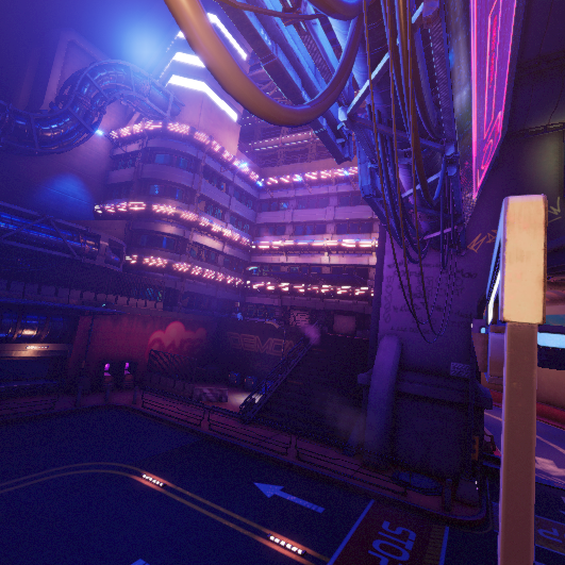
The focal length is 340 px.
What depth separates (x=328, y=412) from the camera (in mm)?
20432

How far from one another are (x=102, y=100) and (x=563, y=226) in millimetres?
31461

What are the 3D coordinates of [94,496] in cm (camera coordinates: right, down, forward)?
(-611, 694, 1125)

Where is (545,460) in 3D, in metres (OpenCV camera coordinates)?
(16.10, 10.85, 20.80)

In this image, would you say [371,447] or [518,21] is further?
[371,447]

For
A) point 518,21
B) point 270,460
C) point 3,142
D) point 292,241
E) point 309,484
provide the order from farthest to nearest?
point 292,241
point 3,142
point 270,460
point 309,484
point 518,21

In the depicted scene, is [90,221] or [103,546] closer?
[103,546]

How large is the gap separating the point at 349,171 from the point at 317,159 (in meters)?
13.7

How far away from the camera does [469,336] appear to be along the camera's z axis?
1632cm

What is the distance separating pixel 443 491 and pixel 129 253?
1088 inches

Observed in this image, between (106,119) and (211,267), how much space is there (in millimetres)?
17675

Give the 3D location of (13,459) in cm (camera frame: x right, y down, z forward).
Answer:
(-1017, 667, 1311)

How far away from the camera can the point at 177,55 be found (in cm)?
3345

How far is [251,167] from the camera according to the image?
40530 millimetres

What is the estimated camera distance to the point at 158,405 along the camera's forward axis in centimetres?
2187

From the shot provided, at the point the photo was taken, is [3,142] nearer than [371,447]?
No

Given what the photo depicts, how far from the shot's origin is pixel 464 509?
42.4 feet

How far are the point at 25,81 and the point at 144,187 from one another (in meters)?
14.6

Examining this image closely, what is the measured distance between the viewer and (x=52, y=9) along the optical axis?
158 feet

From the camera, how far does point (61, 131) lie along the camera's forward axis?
2358 centimetres

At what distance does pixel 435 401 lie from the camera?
1620cm

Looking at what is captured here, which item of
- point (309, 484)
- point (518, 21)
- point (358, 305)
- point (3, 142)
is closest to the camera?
point (518, 21)

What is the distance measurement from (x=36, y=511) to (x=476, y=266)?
19.5 metres
